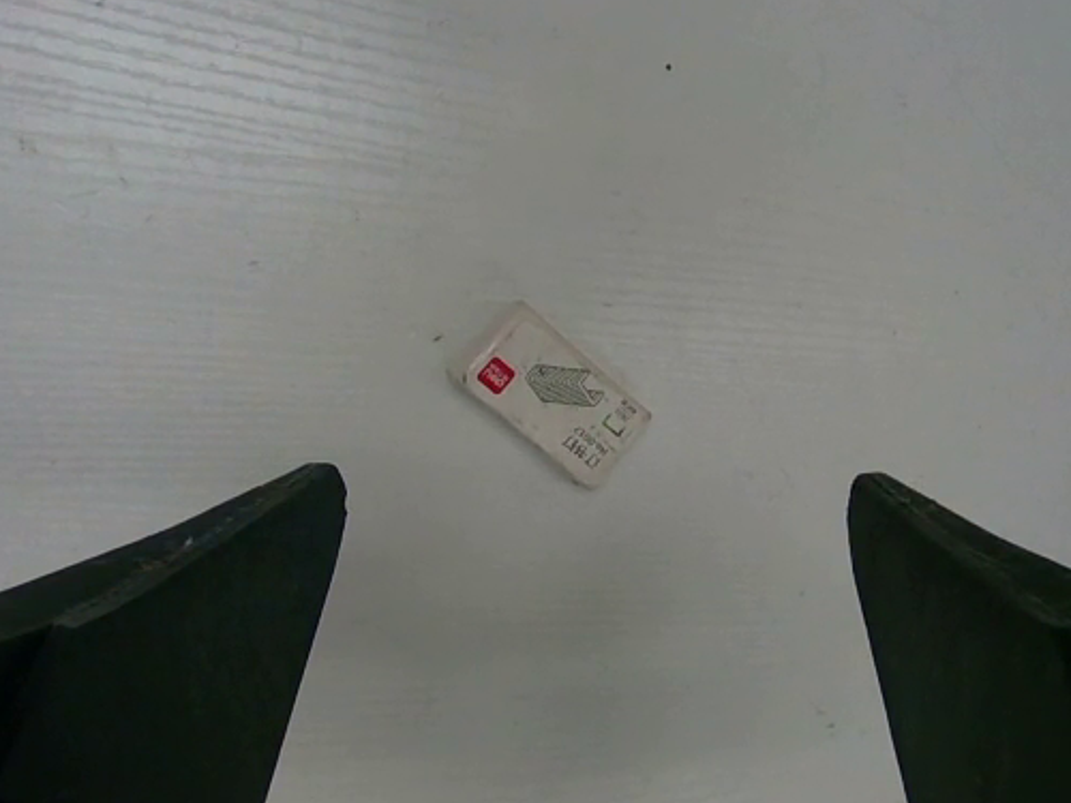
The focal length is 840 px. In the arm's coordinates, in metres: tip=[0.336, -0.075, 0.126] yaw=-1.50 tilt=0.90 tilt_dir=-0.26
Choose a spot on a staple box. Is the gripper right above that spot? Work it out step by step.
Staple box: pixel (553, 395)
Where the gripper would land: (464, 429)
Error right in the picture ≈ 0.023 m
Error up in the picture ≈ 0.011 m
Picture right, in the arm's axes = (cos(yaw), sin(yaw)) = (cos(-1.50), sin(-1.50)) = (0.071, -0.997)
Picture up, in the arm's axes = (-sin(yaw), cos(yaw)) = (0.997, 0.071)
Move = error right * picture right + error up * picture up = 0.023 * (0.071, -0.997) + 0.011 * (0.997, 0.071) = (0.013, -0.022) m
New position = tip + move = (0.336, -0.075) + (0.013, -0.022) = (0.349, -0.097) m
Length of the move = sqrt(0.013^2 + (-0.022)^2) = 0.026 m
Lined up (within 0.02 m)? 0.026 >= 0.02, so no
